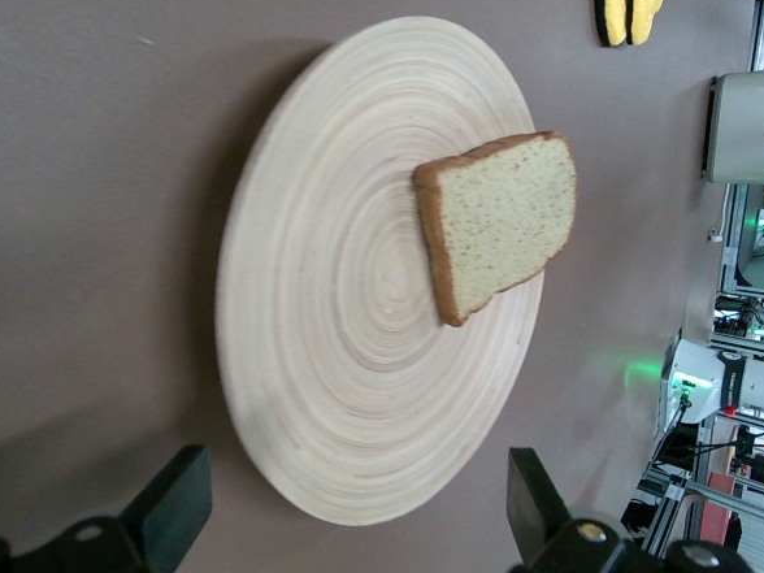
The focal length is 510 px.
> From the wrist camera view, how far is the bread seen at column 496, row 203 from the fingertips in centimetres?
around 22.7 cm
> From the wrist camera view, how far is the plate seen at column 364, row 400 from the fingertips in centimetres?
around 14.4 cm
> From the wrist camera view, how far is the brown crust seen at column 428, row 173 from the fingertips in centimetres?
around 19.3 cm
